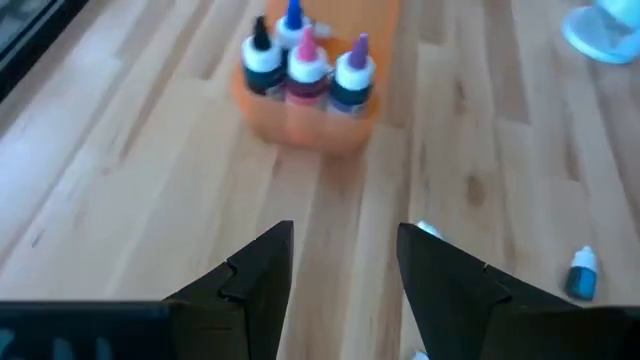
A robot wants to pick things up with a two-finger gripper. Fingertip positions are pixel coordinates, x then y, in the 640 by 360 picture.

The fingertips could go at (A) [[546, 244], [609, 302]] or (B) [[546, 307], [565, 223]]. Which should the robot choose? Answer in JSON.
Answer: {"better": "A", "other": "misses"}

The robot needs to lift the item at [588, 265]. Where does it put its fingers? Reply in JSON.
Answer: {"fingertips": [[540, 289], [610, 264]]}

